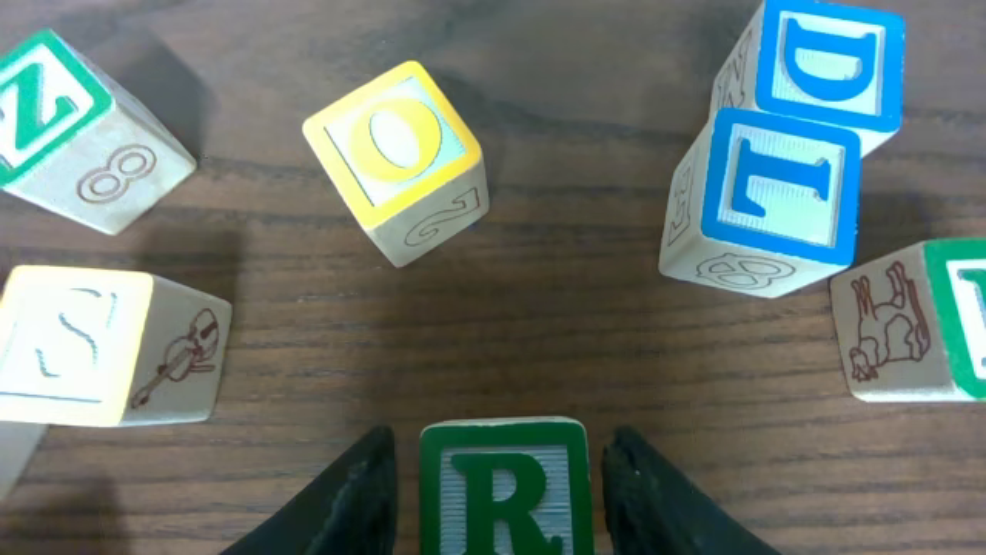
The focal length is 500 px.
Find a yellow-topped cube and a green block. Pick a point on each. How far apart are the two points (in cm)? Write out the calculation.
Yellow-topped cube: at (392, 141), depth ≈ 10.3 cm
Green block: at (504, 467), depth ≈ 8.2 cm
Offset across the image ≈ 6.4 cm
Depth offset = 10.3 - 8.2 = 2.1 cm
Straight-line distance = sqrt(offset across the image^2 + depth offset^2) = sqrt(6.4^2 + 2.1^2) = 6.7 cm
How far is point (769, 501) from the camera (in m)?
0.111
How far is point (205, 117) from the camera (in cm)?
14.0
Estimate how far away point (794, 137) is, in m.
0.101
